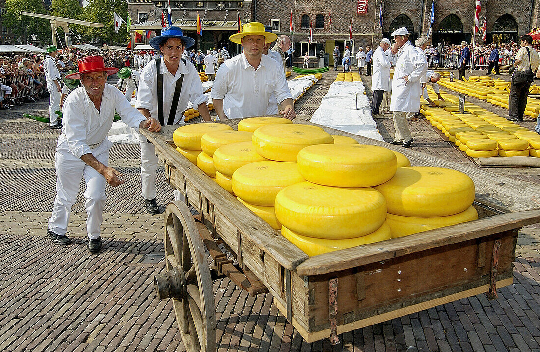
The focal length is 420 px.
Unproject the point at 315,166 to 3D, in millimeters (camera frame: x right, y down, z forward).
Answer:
(227, -49, 2086)

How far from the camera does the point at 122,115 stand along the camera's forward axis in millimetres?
4281

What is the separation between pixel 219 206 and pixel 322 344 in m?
1.24

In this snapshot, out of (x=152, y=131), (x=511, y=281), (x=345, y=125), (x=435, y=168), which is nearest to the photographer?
(x=511, y=281)

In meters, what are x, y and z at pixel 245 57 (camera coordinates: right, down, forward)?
(-0.27, -1.31, 4.68)

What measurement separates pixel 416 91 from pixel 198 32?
20.0 metres

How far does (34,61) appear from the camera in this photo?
21078 mm

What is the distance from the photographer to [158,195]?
5.68 meters

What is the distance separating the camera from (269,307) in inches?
125

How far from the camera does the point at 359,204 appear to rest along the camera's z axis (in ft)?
6.00

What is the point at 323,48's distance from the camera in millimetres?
43375

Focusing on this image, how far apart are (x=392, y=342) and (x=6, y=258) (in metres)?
3.53

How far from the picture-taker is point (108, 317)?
10.1 feet

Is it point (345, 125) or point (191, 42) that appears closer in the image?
point (191, 42)

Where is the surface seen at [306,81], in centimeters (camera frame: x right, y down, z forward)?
(168, -432, 1934)

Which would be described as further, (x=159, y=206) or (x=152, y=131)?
(x=159, y=206)

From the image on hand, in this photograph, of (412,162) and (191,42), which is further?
(191,42)

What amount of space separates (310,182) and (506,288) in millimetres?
2182

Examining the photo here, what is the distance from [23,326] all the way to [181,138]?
1755mm

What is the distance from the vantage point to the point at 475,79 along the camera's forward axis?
18000 millimetres

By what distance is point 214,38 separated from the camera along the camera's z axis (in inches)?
1774

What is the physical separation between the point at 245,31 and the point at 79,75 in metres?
1.69

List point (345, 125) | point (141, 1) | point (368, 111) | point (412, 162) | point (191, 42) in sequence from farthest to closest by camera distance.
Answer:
1. point (141, 1)
2. point (368, 111)
3. point (345, 125)
4. point (191, 42)
5. point (412, 162)
